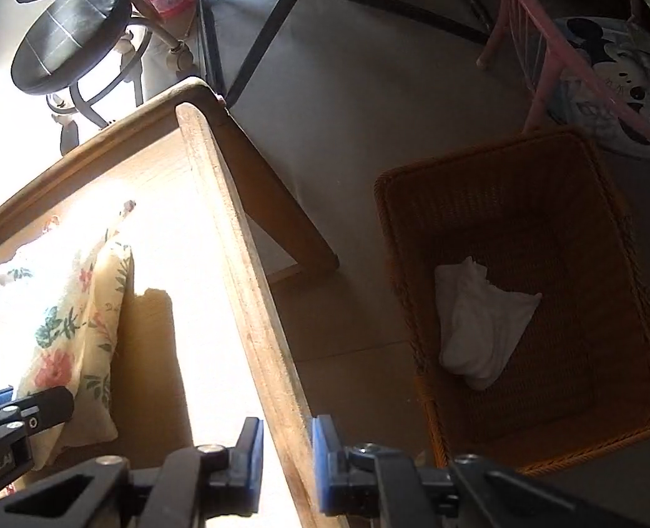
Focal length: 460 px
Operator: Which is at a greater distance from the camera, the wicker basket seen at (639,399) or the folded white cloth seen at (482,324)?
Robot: folded white cloth
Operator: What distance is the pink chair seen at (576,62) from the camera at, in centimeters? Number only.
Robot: 39.6
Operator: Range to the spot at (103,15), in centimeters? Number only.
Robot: 73.2
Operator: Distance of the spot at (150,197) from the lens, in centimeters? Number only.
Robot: 29.6
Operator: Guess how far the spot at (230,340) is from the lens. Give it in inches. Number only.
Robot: 10.0
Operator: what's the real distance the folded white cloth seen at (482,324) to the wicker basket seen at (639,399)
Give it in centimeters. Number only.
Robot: 24.6
